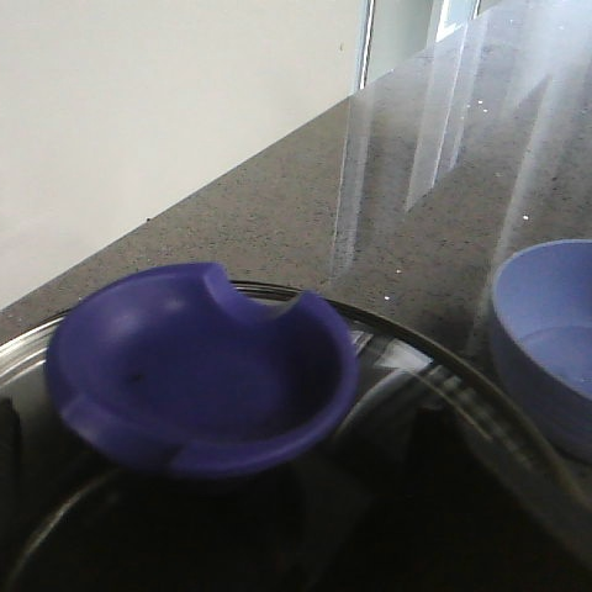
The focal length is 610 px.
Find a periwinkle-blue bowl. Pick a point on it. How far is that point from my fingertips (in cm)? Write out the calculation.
Where the fingertips would meet: at (215, 444), depth ≈ 11.6 cm
Periwinkle-blue bowl: at (188, 379), depth ≈ 14.2 cm
Forward = object depth - fingertip depth = 14.2 - 11.6 = 2.6 cm
Right of the fingertips ≈ -0.7 cm
Down from the fingertips ≈ -0.8 cm
Total distance = √(forward² + right² + down²) = √(2.6² + (-0.7)² + (-0.8)²) = 2.8 cm
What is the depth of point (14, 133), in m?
0.382
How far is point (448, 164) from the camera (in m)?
0.604
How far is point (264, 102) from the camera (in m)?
0.588
